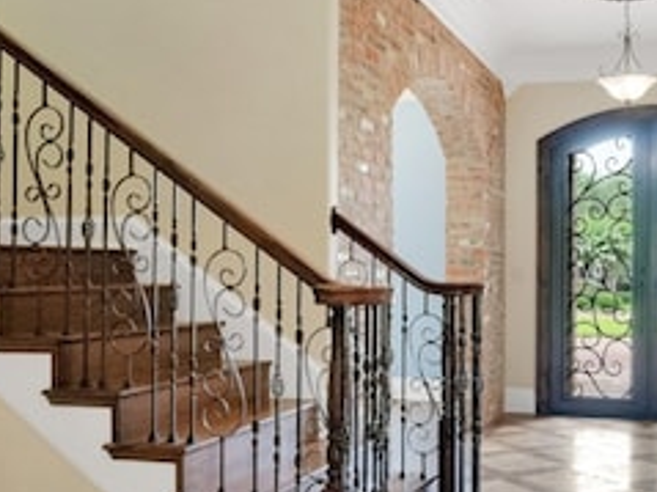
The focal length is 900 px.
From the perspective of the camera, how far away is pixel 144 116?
461 cm

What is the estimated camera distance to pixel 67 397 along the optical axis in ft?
10.1

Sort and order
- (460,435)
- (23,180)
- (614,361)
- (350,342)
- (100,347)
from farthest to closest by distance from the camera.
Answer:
(614,361), (23,180), (460,435), (100,347), (350,342)

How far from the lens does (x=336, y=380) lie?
264cm

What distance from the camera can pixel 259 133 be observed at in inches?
172

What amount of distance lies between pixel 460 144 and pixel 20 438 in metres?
4.66

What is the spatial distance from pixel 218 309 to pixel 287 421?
81 cm

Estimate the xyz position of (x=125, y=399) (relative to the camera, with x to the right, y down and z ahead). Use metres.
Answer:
(-0.68, 0.52, 3.08)

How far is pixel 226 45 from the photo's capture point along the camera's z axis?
4458 mm

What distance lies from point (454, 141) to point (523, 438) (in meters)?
2.36

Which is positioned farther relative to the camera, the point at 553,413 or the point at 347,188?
the point at 553,413

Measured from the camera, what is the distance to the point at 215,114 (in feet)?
14.7

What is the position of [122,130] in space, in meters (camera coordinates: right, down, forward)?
(-0.73, -0.41, 3.30)

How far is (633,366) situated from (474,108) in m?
2.61

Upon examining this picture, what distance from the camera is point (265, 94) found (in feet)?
14.3

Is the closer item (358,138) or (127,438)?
(127,438)

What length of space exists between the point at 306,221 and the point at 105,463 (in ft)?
5.31

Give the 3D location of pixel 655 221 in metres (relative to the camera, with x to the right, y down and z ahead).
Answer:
(2.76, -0.21, 7.34)

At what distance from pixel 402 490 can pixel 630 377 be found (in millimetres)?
4384

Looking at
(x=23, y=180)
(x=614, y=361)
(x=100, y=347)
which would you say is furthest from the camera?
(x=614, y=361)

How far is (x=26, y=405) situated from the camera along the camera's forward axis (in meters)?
3.17

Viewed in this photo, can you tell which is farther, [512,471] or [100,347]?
[512,471]

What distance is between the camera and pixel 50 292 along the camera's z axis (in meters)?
3.36
